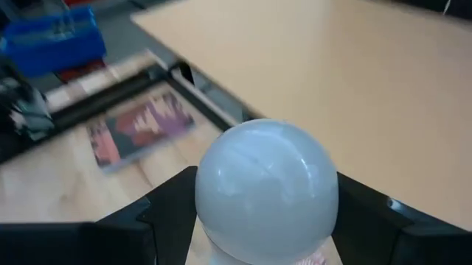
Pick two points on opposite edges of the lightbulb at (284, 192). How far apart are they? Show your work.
Physical size ≈ 5.2 cm
Edges: (195, 192), (338, 192)
Apparent size = 338 - 195 = 143 px
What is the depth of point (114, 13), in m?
2.82
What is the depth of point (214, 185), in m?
0.08
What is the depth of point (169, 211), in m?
0.07
